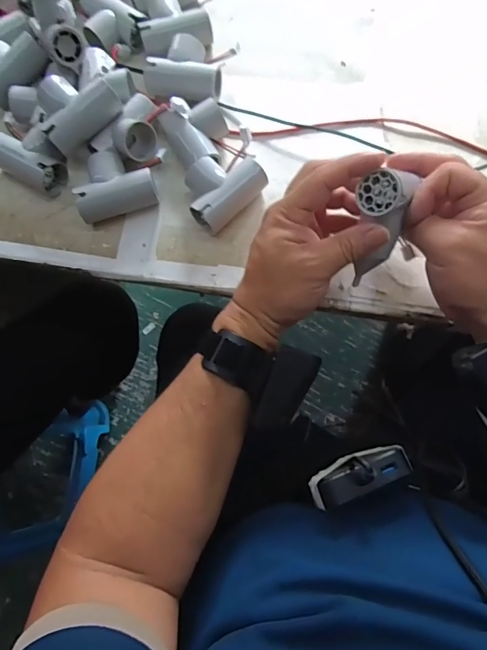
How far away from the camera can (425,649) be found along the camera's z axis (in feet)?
0.717

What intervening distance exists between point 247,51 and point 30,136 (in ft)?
0.818

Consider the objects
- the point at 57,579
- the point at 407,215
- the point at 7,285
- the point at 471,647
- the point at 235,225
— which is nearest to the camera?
the point at 471,647

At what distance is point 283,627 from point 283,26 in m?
0.558

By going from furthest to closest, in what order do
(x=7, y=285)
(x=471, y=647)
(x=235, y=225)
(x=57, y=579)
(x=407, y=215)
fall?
(x=7, y=285) → (x=235, y=225) → (x=407, y=215) → (x=57, y=579) → (x=471, y=647)

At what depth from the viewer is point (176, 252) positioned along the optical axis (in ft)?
1.327

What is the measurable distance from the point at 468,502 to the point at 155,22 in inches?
21.44

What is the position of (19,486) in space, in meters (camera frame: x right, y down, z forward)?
(-0.583, 0.420, 1.088)

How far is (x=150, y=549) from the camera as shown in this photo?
0.280 meters

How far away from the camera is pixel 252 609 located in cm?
26.0

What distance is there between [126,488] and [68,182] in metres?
0.309

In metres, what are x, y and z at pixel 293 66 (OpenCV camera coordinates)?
(0.055, -0.283, 0.457)

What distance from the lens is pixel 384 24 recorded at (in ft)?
1.520

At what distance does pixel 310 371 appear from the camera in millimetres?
330

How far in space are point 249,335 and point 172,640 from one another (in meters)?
0.214

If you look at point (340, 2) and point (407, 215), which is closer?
point (407, 215)

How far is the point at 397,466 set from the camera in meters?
0.313

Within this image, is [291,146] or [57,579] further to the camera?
[291,146]

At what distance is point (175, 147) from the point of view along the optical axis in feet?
1.391

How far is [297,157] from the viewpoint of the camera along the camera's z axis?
425 mm

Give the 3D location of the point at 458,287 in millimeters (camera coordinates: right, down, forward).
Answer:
(151, -26, 293)

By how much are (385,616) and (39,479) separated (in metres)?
1.112

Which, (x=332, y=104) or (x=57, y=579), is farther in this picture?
(x=332, y=104)
